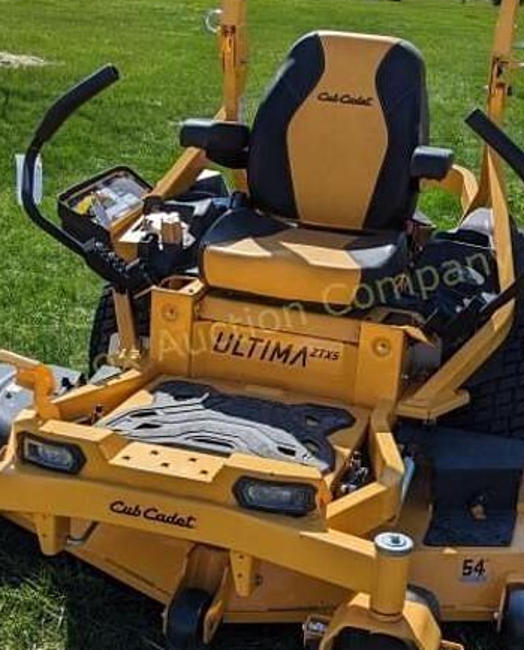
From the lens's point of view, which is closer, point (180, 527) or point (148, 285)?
point (180, 527)

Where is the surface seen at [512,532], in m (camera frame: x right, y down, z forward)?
(0.74, 0.61, 3.20)

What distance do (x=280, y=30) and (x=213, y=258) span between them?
57.5 feet

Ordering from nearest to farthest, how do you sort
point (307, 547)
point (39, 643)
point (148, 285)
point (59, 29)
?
point (307, 547) < point (39, 643) < point (148, 285) < point (59, 29)

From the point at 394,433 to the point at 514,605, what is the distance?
2.49 ft

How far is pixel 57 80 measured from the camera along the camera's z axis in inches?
513

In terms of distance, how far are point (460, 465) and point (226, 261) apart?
0.98 metres

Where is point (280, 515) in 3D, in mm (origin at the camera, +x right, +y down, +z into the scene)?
(46, 470, 2679)

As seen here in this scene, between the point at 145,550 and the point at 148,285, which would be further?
the point at 148,285

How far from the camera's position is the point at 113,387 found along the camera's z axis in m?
3.34

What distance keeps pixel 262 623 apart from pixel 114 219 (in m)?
1.80

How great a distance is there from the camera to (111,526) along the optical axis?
10.7 feet

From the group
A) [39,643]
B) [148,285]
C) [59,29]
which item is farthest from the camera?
[59,29]

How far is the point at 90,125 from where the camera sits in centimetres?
1057

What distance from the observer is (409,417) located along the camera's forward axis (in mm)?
3375

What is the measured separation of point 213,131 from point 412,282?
0.97 m

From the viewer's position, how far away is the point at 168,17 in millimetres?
23538

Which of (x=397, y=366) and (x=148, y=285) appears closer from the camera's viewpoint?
(x=397, y=366)

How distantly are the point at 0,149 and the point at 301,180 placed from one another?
585cm

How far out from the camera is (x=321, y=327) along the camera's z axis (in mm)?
3395

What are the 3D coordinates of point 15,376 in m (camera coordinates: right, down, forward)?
(-0.82, 0.17, 3.63)

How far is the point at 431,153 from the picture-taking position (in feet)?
11.9

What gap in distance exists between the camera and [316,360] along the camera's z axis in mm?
3393
